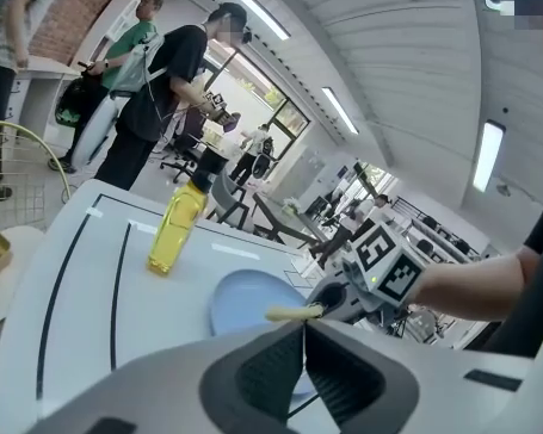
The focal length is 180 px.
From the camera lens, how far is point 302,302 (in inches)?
15.31

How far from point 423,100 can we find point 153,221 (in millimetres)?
2943

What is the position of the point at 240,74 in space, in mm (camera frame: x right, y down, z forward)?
(-782, -3154, 3516)

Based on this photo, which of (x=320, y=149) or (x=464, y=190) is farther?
(x=320, y=149)

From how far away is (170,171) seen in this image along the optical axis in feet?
8.638

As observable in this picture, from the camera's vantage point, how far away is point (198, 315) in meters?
0.249

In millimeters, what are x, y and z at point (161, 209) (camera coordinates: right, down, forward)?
(-266, -22, 415)

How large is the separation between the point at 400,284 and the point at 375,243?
0.201ft

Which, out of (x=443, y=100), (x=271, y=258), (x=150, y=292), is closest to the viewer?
(x=150, y=292)

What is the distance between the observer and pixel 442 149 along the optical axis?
1987 mm

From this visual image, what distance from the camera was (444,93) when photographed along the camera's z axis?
1267mm

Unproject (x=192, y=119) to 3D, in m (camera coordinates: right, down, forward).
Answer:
(-1.193, -1.439, 2.495)

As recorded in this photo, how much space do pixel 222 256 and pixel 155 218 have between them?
6.74 inches

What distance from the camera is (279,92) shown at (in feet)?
13.076

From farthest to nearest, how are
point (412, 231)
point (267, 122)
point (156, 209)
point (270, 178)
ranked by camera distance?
point (270, 178)
point (267, 122)
point (412, 231)
point (156, 209)

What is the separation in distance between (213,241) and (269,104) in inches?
179.94

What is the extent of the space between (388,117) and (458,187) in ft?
6.111

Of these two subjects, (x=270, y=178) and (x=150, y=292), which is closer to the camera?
(x=150, y=292)

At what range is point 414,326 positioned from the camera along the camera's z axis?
6.062 ft

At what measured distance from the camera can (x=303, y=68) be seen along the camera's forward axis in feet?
10.088

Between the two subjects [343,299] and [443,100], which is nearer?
[343,299]

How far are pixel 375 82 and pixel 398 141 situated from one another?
132.5 centimetres

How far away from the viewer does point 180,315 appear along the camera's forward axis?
0.232 meters
